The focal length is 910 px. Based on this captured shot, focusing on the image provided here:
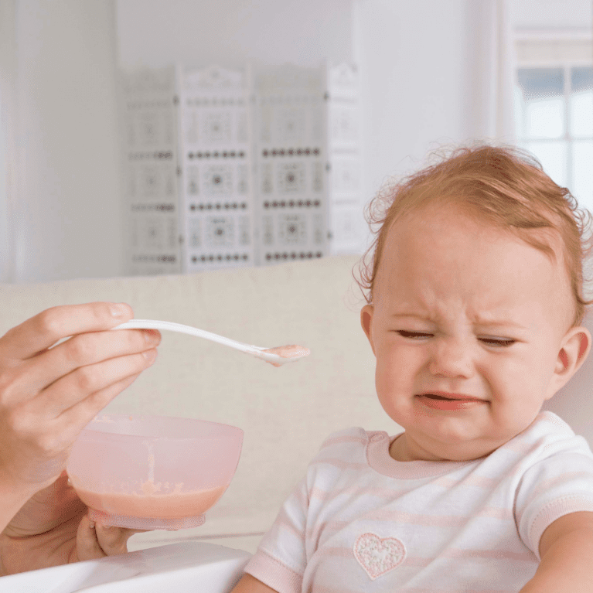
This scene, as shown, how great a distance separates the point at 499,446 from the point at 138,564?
1.19 feet

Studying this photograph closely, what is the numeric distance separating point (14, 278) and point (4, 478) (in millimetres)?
5789

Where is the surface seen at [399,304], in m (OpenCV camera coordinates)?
(0.10, 0.01, 0.87)

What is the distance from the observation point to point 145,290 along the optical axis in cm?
173

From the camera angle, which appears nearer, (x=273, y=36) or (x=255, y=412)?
(x=255, y=412)

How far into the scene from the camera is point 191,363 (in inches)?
67.2

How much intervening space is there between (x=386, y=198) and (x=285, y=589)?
0.46 m

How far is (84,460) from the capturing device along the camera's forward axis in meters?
0.88

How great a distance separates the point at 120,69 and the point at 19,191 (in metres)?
1.09

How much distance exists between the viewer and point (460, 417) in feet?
2.73

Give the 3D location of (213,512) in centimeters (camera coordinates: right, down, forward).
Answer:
(-16, 42, 175)

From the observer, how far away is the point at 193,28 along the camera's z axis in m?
6.27

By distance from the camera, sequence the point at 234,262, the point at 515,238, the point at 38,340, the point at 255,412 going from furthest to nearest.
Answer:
1. the point at 234,262
2. the point at 255,412
3. the point at 515,238
4. the point at 38,340

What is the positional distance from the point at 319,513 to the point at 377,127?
580cm

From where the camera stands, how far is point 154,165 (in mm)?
6222

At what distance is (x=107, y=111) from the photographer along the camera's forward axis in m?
6.43

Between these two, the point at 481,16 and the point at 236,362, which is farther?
the point at 481,16

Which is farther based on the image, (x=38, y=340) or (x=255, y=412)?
(x=255, y=412)

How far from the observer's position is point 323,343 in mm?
1748

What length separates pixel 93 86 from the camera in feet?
21.1

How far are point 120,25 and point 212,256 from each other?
5.58ft

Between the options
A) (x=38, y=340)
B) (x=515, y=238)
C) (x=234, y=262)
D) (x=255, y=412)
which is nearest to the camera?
(x=38, y=340)

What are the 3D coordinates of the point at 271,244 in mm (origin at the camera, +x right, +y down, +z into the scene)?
(-169, -355, 6231)
